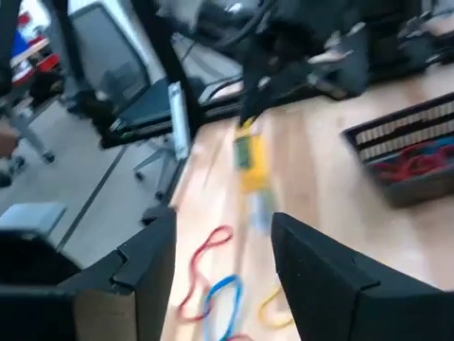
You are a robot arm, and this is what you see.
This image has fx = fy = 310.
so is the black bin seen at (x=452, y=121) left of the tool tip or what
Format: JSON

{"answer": false}

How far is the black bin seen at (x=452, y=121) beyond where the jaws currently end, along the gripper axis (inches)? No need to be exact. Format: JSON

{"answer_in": 10}

